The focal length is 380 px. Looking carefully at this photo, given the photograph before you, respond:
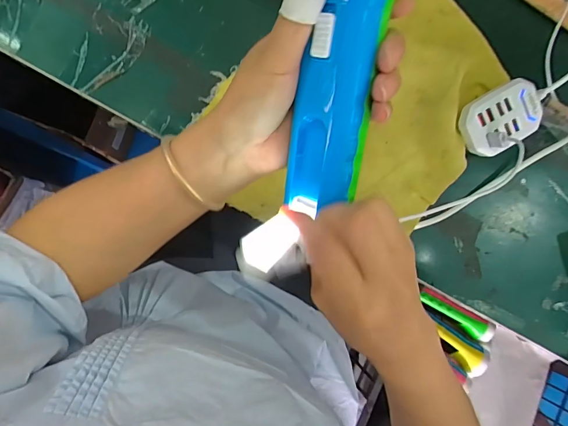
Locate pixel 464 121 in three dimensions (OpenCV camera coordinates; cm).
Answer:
(16.2, -8.1, 33.7)

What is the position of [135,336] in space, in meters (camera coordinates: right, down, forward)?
(-0.103, 0.086, 0.261)

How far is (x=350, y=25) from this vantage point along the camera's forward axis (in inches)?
7.36

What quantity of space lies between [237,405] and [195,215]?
129mm

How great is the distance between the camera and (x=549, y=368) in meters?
0.719

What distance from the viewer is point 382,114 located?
198 millimetres

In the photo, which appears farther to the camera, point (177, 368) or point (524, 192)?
point (524, 192)

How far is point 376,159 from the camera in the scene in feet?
1.163

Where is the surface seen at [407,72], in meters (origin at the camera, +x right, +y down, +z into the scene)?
(0.113, -0.129, 0.345)

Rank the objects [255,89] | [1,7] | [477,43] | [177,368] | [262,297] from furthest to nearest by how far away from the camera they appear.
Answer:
1. [262,297]
2. [477,43]
3. [1,7]
4. [177,368]
5. [255,89]

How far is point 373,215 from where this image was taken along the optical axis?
0.192m

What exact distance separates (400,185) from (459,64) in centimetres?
12.0

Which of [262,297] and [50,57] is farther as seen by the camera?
[262,297]

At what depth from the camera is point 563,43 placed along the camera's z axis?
37.3cm

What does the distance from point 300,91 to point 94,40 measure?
21.9cm

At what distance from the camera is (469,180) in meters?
0.363

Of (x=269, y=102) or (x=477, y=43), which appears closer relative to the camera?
(x=269, y=102)

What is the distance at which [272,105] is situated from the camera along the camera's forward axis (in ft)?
0.687

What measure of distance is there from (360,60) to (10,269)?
23.2 centimetres

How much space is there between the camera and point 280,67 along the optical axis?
199 millimetres

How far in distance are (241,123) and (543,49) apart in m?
0.324

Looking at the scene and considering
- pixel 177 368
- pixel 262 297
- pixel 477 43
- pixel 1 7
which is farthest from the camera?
pixel 262 297

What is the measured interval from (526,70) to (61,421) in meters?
0.458
